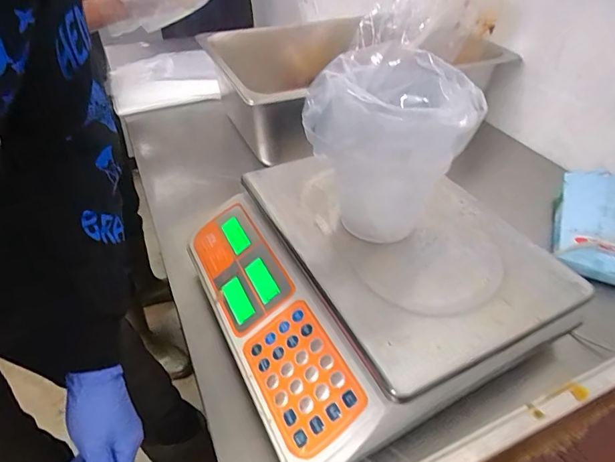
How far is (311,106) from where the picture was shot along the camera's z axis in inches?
14.57

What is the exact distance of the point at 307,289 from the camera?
393 millimetres

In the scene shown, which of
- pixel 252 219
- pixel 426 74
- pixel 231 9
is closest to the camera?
pixel 426 74

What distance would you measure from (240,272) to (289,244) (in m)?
0.071

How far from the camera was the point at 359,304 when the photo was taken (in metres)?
0.357

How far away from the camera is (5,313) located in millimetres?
412

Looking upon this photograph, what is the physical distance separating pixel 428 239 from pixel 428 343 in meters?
0.128

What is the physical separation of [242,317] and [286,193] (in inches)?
6.07

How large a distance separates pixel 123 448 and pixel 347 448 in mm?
236

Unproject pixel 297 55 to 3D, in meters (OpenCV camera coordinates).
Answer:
(-0.025, -0.418, 0.971)

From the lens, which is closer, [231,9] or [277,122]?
[277,122]

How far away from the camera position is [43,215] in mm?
399

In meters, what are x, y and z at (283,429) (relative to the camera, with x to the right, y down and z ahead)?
(-0.020, 0.164, 0.337)

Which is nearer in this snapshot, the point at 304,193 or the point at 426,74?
the point at 426,74

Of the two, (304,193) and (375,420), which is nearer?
(375,420)

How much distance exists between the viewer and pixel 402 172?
348 mm

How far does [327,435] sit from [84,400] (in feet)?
0.770

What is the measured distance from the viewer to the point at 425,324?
34.6cm

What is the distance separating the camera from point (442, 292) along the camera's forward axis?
0.380m

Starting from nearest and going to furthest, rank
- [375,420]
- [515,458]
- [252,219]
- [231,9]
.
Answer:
[515,458] → [375,420] → [252,219] → [231,9]

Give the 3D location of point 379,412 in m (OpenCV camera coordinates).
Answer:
(0.055, 0.140, 0.313)

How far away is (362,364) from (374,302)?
0.056 meters

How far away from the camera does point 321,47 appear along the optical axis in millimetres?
942
